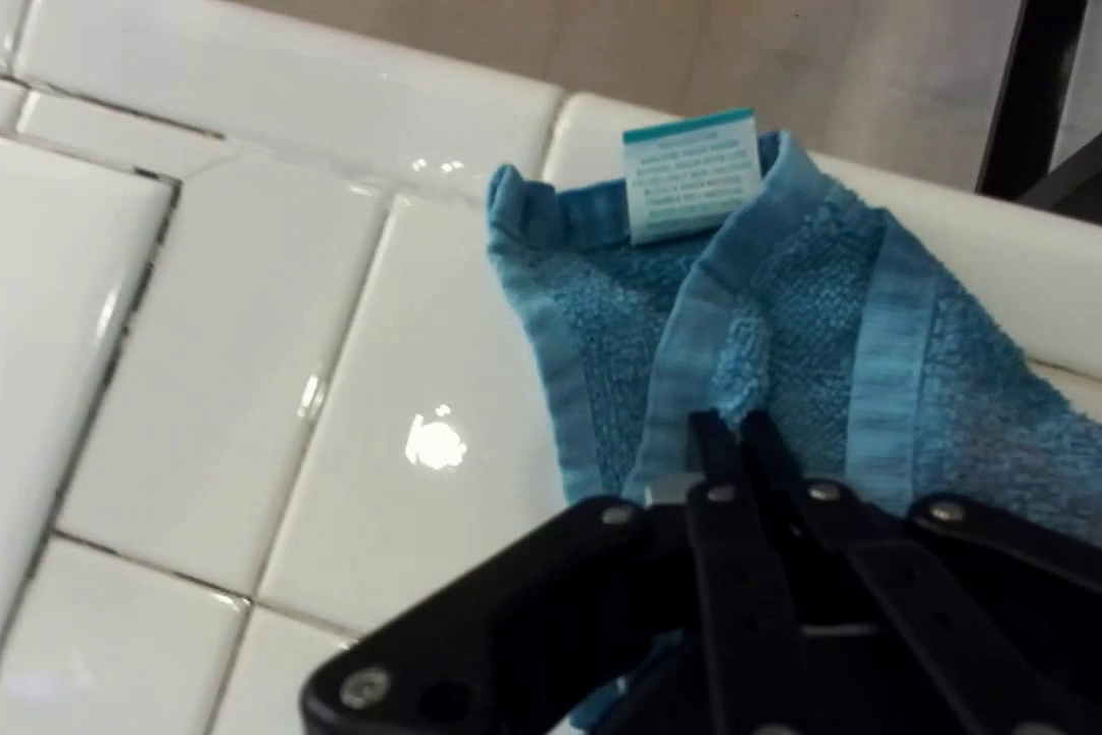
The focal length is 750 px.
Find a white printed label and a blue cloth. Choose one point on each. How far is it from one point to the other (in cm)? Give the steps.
White printed label: pixel (693, 179), depth ≈ 18.0 cm
Blue cloth: pixel (800, 295), depth ≈ 17.3 cm
Offset in the image plane ≈ 3.7 cm
Depth offset = 18.0 − 17.3 = 0.7 cm
Straight-line distance = √(offset in the image plane² + depth offset²) = √(3.7² + 0.7²) = 3.8 cm
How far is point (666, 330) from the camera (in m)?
0.172
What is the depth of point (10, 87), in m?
0.214
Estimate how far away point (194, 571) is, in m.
0.188
